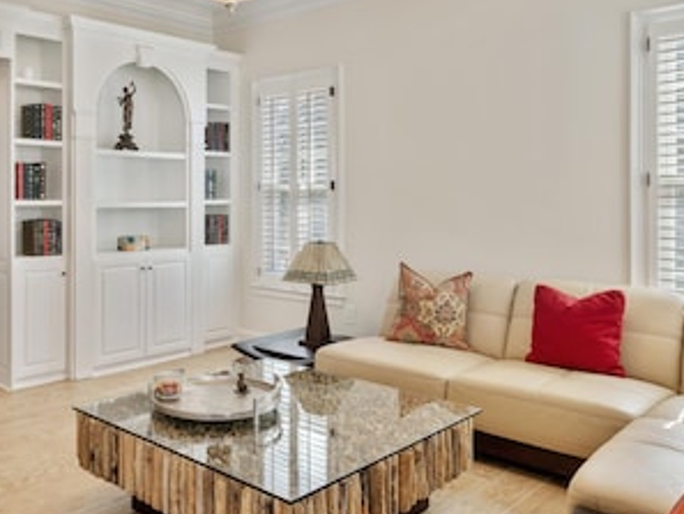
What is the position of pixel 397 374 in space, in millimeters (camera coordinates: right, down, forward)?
(278, 634, 4030)

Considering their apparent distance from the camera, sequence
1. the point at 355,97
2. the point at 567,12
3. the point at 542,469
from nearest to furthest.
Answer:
the point at 542,469, the point at 567,12, the point at 355,97

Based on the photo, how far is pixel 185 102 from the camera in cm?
570

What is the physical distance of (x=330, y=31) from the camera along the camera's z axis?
5.49 m

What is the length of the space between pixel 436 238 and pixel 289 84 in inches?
72.9

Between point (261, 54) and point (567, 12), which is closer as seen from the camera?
point (567, 12)

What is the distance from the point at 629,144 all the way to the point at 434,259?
1.46 m

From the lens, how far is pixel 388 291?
17.5 ft

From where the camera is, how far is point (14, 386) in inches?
188

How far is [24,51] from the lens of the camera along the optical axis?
191 inches

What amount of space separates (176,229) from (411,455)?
12.1 ft

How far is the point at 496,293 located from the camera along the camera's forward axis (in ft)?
14.7

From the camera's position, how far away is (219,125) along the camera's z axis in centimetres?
605

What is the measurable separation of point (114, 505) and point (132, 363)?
8.26 feet

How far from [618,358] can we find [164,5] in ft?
14.2

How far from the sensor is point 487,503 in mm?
3416

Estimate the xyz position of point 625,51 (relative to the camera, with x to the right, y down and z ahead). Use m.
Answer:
(1.60, -1.20, 4.23)

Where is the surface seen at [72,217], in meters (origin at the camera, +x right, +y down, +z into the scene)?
(-2.05, -0.30, 5.03)

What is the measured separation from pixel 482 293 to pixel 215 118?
9.82 feet

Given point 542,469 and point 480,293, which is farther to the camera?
point 480,293

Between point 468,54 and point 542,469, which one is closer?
point 542,469

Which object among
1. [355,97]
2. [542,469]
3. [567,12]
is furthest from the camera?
[355,97]

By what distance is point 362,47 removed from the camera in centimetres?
531
